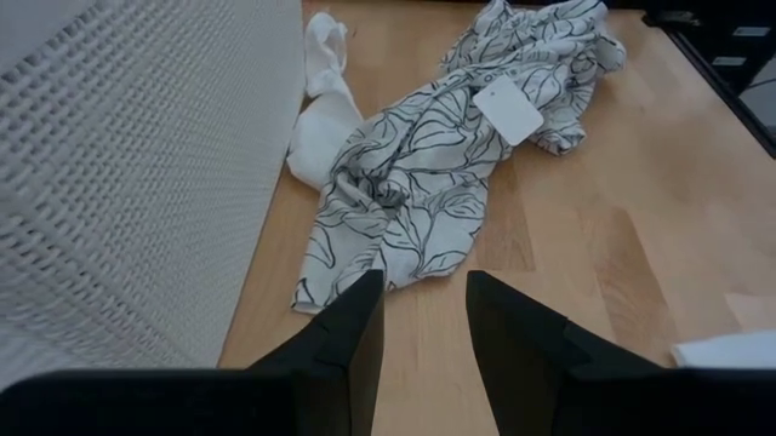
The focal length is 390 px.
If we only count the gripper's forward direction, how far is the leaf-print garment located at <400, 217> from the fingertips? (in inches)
6.4 inches
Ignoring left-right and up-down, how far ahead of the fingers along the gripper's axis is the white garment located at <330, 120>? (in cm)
28.0 centimetres
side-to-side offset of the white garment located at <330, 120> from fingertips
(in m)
left 0.068 metres
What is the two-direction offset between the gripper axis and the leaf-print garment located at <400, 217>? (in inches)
left 0.2 inches / down 1.4 inches
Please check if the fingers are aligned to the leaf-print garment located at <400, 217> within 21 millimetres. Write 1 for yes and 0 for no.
0
